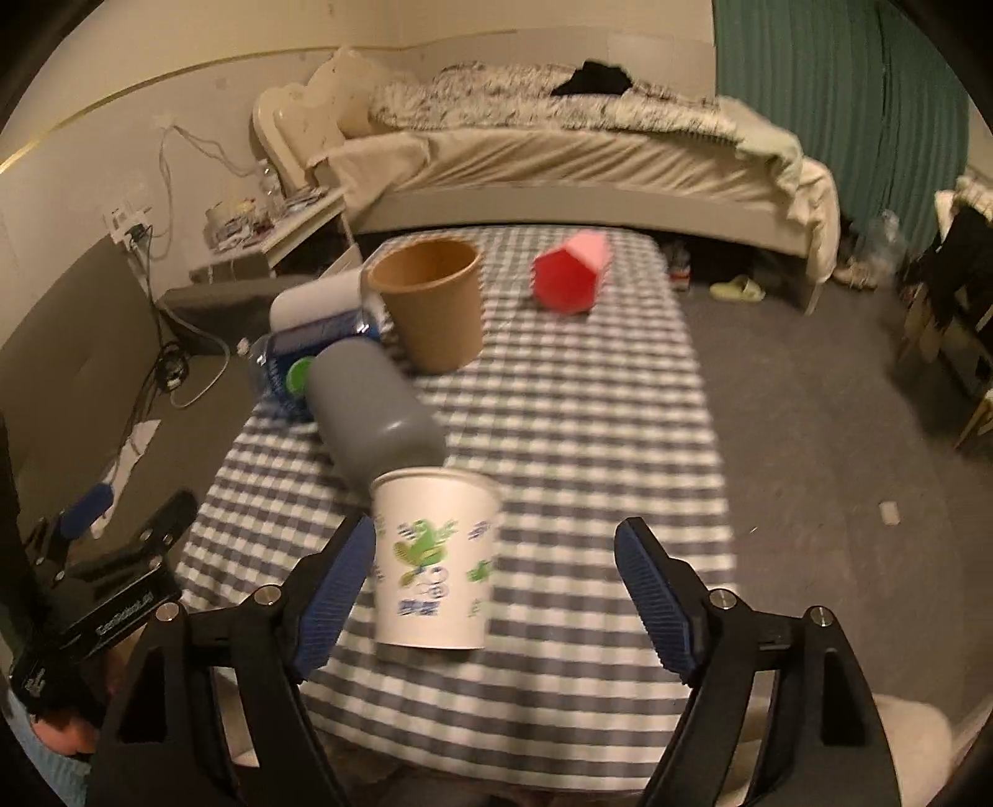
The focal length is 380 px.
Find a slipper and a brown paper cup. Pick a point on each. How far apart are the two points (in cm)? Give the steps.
Slipper: at (743, 290), depth ≈ 118.4 cm
Brown paper cup: at (426, 295), depth ≈ 25.3 cm
Offset in the image plane ≈ 106.7 cm
Depth offset = 118.4 - 25.3 = 93.1 cm
Distance = √(offset in the image plane² + depth offset²) = √(106.7² + 93.1²) = 141.6 cm
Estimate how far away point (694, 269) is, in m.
1.330
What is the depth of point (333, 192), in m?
1.050
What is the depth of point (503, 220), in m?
1.147
